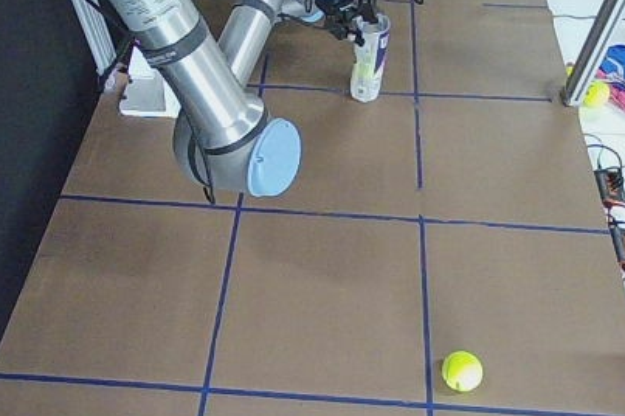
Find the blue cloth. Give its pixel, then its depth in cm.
(618, 59), 167.4 cm
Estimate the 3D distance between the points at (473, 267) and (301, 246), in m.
0.355
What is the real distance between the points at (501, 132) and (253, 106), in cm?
79.0
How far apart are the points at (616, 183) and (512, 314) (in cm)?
50.7
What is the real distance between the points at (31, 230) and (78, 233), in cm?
19.5
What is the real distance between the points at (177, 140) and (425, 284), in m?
0.557
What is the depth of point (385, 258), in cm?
117.9
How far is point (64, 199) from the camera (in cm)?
126.5
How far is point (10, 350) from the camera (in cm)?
106.1
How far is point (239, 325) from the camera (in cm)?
109.2
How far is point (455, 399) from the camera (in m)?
1.011
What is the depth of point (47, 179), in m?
1.391
